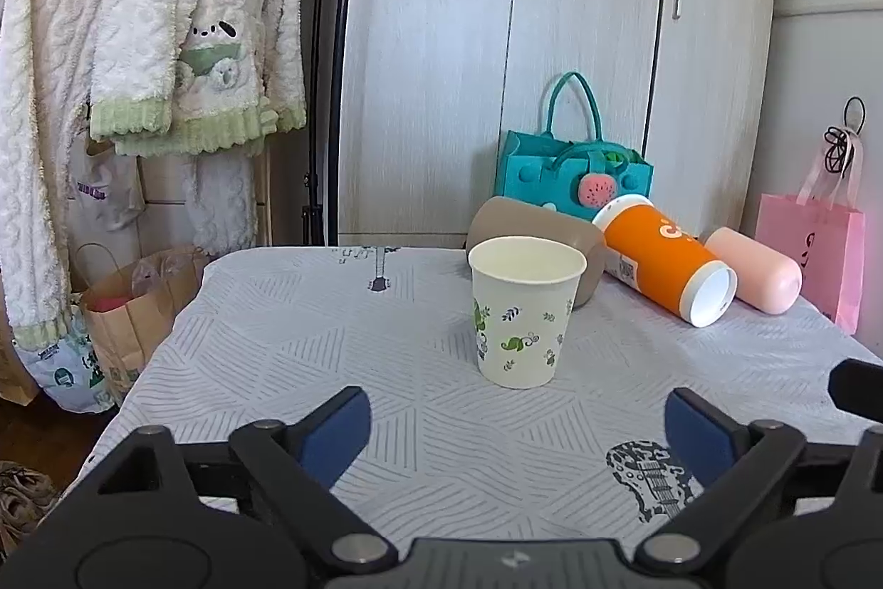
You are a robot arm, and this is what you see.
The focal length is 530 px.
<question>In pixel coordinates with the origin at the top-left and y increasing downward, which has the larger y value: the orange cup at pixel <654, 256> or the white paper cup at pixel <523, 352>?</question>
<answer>the white paper cup</answer>
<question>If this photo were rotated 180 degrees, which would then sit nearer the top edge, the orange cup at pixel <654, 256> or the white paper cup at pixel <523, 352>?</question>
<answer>the white paper cup</answer>
